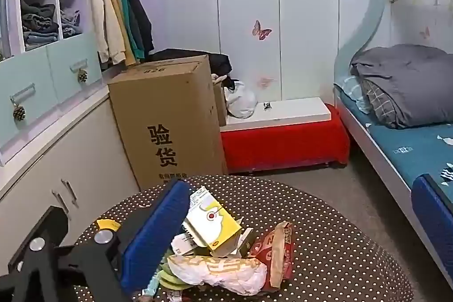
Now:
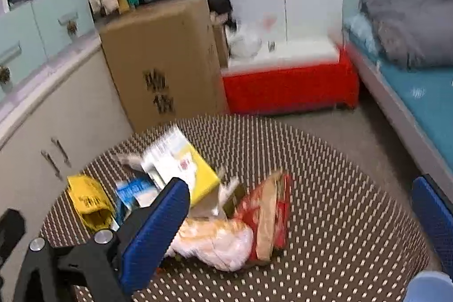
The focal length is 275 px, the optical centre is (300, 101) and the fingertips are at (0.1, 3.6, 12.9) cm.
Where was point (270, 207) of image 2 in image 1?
[279, 248]
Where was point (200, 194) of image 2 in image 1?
[224, 239]
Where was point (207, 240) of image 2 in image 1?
[232, 272]
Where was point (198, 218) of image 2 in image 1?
[222, 257]
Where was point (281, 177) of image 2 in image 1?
[288, 225]
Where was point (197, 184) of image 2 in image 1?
[223, 231]
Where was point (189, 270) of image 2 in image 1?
[211, 299]
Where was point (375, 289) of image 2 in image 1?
out of view
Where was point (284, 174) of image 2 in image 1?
[289, 223]
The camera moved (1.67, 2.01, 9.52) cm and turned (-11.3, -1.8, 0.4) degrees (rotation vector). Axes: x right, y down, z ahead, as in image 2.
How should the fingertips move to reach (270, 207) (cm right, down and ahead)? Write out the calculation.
Match in image 1: (279, 248)
Lens distortion: too large to triangulate
Depth ≈ 27.7 cm
Right of the camera ≈ -3.2 cm
Down from the camera ≈ 11.4 cm
From the fingertips = (right, down, depth) - fingertips = (-3.2, 11.4, 27.7) - (0.1, 3.6, 12.9) = (-3.3, 7.8, 14.8) cm
Between the fingers? no
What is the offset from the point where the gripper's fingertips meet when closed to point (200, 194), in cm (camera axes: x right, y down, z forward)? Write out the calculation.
Match in image 1: (224, 239)
Lens distortion: noticeable, but triangulation still works here
Without the rotation = (224, 239) rotated by (11.3, 1.8, -0.4) degrees = (239, 176)
Disparity in x = 239 - 200 = 39 px
Pixels from centre = 239 - 300 = -61 px
Depth = (focal length * move right - pixels from centre * move ahead) / disparity = (275 * 1.67 - (-61) * 9.52) / 39 = (459.25 - (-580.72)) / 39 = 1039.97 / 39 = 26.7 cm
Right of the camera ≈ -10.6 cm
Down from the camera ≈ 10.0 cm
From the fingertips = (right, down, depth) - fingertips = (-10.6, 10.0, 26.7) - (0.1, 3.6, 12.9) = (-10.7, 6.4, 13.8) cm
Between the fingers? no
